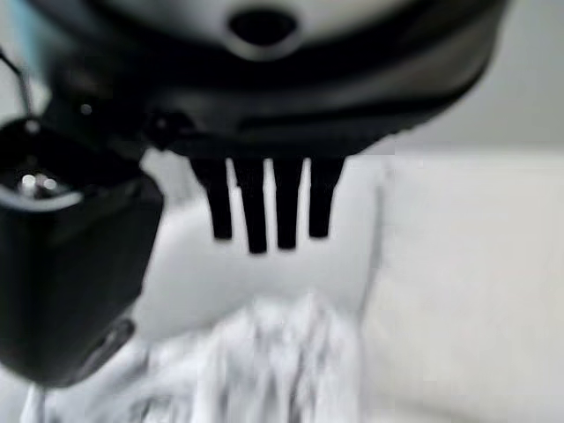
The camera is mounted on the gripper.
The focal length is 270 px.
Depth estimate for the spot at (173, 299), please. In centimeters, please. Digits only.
40

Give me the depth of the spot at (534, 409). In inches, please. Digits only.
10

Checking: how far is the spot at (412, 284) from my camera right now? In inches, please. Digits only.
14

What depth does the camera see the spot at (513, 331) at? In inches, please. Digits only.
10

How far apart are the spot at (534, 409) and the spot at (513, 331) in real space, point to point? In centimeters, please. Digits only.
7

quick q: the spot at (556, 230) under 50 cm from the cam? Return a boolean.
True

